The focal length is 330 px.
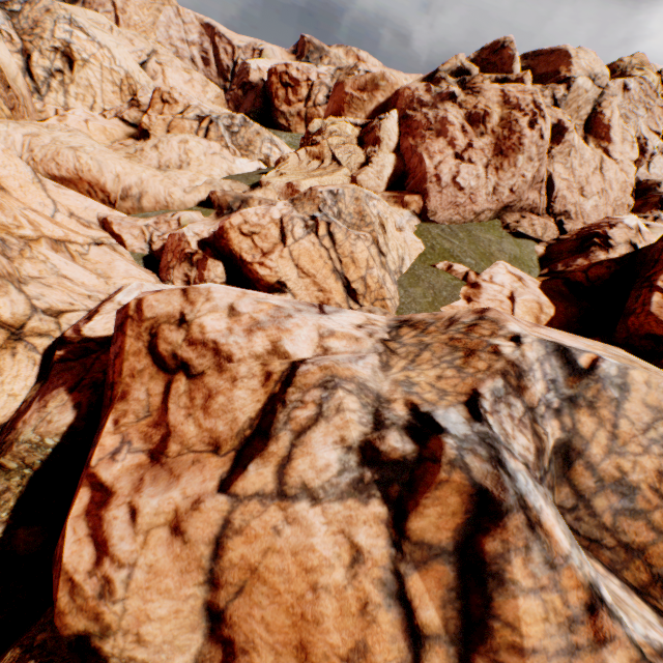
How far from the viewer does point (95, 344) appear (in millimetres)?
7188

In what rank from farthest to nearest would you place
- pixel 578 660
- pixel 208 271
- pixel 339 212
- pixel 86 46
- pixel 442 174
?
pixel 86 46, pixel 442 174, pixel 339 212, pixel 208 271, pixel 578 660

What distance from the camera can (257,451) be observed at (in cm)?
423

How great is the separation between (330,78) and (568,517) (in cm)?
7960

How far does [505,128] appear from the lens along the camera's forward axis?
1404 cm

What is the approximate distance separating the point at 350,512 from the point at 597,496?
320cm

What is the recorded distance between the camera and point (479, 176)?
14.0 metres

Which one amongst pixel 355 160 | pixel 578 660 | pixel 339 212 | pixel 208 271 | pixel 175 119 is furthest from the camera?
pixel 175 119

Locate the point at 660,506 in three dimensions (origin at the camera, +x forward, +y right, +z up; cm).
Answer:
(401, 398, -211)

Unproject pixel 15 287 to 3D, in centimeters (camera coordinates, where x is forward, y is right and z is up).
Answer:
(745, -712, 99)

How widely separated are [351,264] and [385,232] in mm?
2217

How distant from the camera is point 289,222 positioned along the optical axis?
10.1 m

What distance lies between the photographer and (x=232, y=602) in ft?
11.8

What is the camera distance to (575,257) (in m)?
12.9

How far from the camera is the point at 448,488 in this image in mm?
3490

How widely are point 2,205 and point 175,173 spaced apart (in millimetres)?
7367

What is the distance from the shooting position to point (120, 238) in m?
11.7

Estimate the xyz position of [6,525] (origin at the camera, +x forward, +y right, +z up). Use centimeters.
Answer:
(535, -524, -314)

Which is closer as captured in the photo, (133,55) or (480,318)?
(480,318)

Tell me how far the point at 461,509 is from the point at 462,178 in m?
13.9

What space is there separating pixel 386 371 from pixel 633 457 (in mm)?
3297

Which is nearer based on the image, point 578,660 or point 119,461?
point 578,660

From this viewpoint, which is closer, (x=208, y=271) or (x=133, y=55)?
(x=208, y=271)
